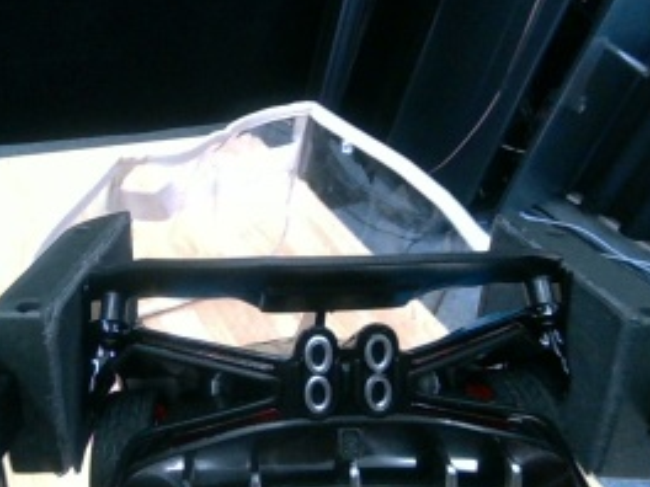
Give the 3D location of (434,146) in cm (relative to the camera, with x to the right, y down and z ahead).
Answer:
(33.2, -30.1, 169.9)

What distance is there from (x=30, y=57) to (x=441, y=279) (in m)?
1.352

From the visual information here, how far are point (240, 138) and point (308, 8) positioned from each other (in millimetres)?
1281

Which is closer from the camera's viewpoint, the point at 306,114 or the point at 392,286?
the point at 392,286

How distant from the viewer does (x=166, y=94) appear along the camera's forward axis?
4.700 ft

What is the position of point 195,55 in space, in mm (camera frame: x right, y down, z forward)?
(-352, -514, 1408)

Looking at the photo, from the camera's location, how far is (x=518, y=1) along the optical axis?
1.388 metres

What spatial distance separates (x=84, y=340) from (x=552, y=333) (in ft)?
0.240

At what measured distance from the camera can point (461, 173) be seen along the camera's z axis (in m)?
1.688

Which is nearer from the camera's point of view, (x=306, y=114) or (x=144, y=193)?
(x=144, y=193)

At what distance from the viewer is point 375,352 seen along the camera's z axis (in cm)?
7.8

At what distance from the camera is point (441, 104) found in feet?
5.320

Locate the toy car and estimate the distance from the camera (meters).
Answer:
(338,384), 0.075 meters

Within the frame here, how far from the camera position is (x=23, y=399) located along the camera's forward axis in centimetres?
6.7

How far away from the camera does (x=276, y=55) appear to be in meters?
1.565

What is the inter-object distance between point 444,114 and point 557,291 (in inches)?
63.82

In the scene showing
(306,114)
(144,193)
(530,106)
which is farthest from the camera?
(530,106)

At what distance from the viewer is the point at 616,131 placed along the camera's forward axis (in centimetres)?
200.4
